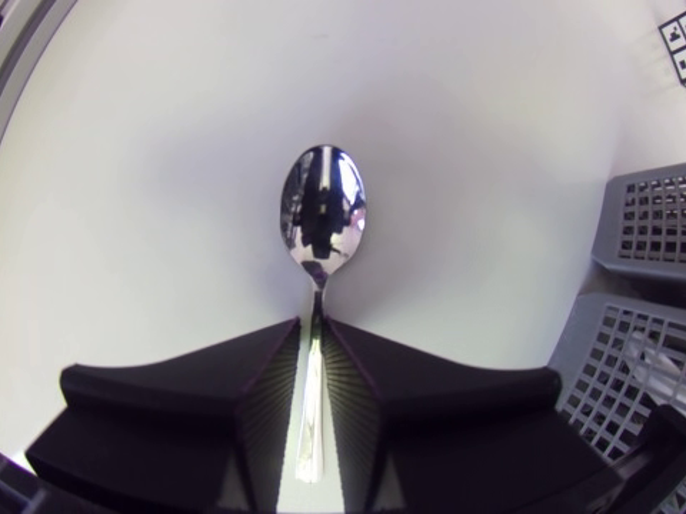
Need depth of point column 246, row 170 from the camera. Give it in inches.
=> about 4 inches
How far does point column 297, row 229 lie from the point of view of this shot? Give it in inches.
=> about 4 inches
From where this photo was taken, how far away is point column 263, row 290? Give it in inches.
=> about 4 inches
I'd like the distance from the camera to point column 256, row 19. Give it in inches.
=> about 4 inches
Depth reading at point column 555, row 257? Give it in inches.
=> about 5 inches
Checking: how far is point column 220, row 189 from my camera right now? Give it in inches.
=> about 4 inches
